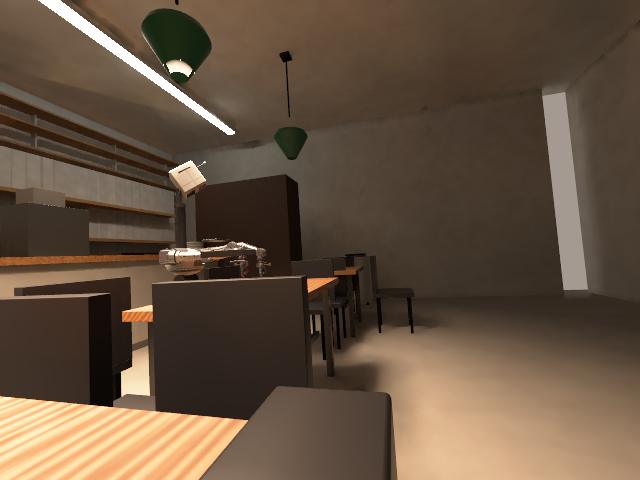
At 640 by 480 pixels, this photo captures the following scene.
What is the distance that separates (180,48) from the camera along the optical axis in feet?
5.991

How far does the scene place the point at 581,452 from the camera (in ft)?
3.949

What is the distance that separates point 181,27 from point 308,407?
238.6 centimetres

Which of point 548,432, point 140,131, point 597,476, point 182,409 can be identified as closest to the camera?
point 182,409

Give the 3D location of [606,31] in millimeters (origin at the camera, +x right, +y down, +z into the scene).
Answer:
(3740, -2722, 3605)

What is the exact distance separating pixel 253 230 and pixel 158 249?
2.385 m

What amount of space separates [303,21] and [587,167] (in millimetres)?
4961

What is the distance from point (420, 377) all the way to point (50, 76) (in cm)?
576.0

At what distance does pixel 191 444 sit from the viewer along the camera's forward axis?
0.291m

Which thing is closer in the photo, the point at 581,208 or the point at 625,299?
the point at 625,299

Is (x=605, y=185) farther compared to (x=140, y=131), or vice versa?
(x=140, y=131)

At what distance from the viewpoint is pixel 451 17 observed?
322.9cm

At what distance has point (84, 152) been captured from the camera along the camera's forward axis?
4.810m

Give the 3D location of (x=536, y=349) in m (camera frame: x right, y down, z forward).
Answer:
(1.866, 0.944, 2.379)

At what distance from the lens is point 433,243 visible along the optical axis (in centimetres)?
521.1

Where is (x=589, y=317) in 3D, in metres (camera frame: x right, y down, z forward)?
(3.156, 0.908, 3.233)

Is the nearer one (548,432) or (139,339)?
(548,432)

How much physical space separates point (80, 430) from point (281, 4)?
12.347 feet

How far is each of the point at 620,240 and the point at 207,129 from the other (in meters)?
7.167

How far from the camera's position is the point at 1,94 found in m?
3.511

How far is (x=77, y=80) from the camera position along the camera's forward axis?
3896mm

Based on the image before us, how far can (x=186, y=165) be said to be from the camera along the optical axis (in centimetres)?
190.2

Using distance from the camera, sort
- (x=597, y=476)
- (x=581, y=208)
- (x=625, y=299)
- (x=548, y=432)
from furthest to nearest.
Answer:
(x=581, y=208)
(x=625, y=299)
(x=548, y=432)
(x=597, y=476)
